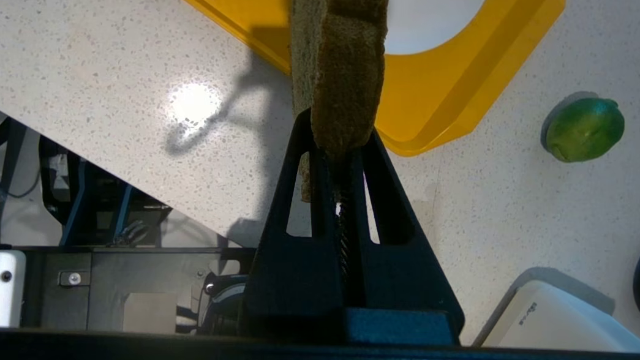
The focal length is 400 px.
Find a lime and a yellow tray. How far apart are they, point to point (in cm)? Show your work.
Lime: pixel (585, 128), depth ≈ 42.6 cm
Yellow tray: pixel (451, 103), depth ≈ 44.7 cm
Offset across the image ≈ 14.3 cm
Depth offset = 44.7 - 42.6 = 2.1 cm
Total distance = √(offset across the image² + depth offset²) = √(14.3² + 2.1²) = 14.5 cm
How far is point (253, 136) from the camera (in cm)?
43.3
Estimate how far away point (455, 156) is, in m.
0.473
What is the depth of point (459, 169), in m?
0.478
